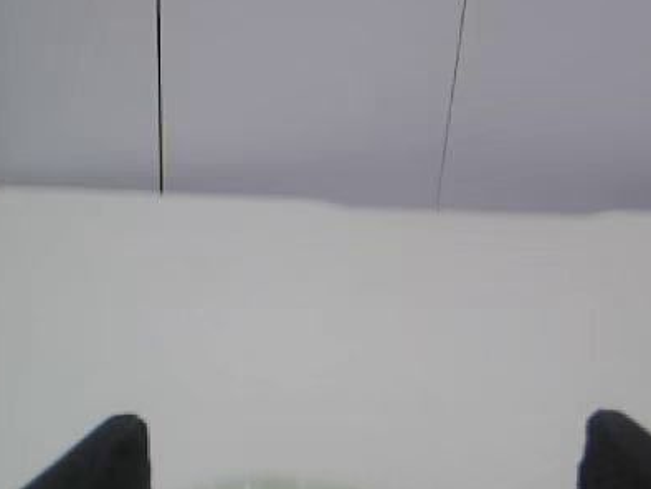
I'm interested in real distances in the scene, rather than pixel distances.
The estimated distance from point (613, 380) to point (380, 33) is 53.2 cm.
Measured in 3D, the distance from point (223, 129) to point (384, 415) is 53.3 cm.
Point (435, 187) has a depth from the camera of 111.9 cm.
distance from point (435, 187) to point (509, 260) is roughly 22.8 cm
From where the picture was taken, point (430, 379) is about 68.5 cm away.
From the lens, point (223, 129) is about 105.2 cm away.
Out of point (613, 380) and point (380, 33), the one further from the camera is point (380, 33).
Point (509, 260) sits 92.1 cm from the camera.
